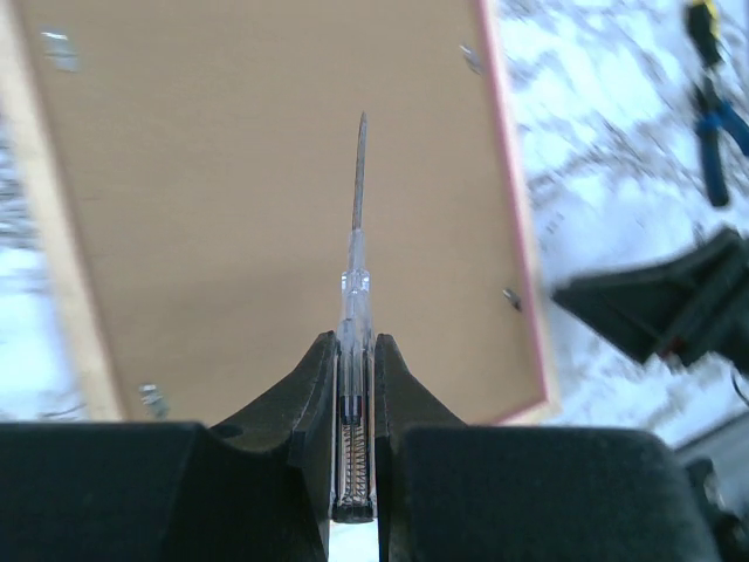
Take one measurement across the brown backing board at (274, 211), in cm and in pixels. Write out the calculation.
Physical size: about 33.9 cm
Opposite edges: (34, 211), (527, 211)
Size in pixels = 527 - 34 = 493 px
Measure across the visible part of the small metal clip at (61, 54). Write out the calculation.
Physical size: about 2.3 cm
Opposite edges: (49, 29), (69, 70)
Size in pixels = sqrt((69 - 49)^2 + (70 - 29)^2) = 46 px
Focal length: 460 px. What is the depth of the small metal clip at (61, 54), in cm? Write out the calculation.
Depth = focal length * physical size / size in pixels = 460 * 2.3 / 46 = 23.0 cm
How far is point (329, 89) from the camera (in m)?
0.31
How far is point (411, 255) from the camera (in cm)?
33.9
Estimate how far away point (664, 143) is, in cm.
49.9
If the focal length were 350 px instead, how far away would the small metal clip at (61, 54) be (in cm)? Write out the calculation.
Depth = focal length * physical size / size in pixels = 350 * 2.3 / 46 = 17.5 cm
